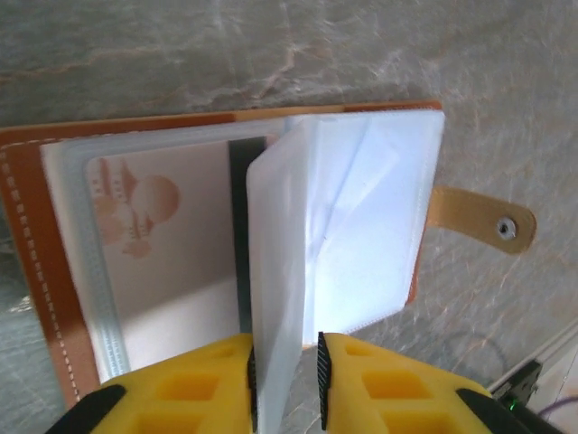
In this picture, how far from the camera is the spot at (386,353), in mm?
77 mm
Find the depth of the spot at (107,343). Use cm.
10.1 cm
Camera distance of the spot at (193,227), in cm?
10.2 cm
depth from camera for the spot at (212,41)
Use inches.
3.8 in
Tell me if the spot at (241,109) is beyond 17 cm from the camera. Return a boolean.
false
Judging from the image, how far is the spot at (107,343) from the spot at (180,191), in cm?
4.8 cm
